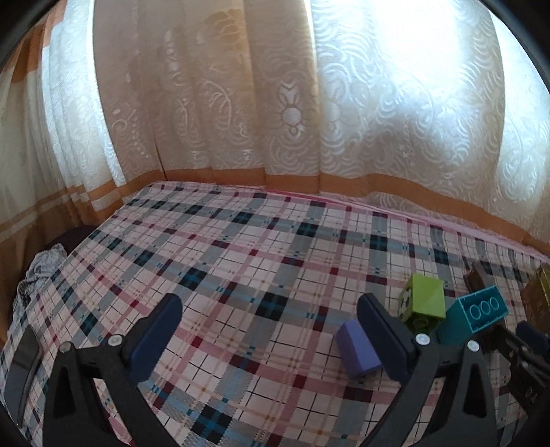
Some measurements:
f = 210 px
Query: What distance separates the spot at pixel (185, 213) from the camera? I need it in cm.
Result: 29.1 centimetres.
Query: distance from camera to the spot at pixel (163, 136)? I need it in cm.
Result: 32.5 centimetres.
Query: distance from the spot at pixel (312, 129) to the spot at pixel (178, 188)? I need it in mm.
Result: 262 millimetres.
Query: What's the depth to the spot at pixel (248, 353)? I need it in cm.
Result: 13.5 centimetres.
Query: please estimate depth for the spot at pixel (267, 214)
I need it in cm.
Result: 27.1 centimetres.
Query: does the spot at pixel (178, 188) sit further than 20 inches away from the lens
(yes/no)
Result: No.
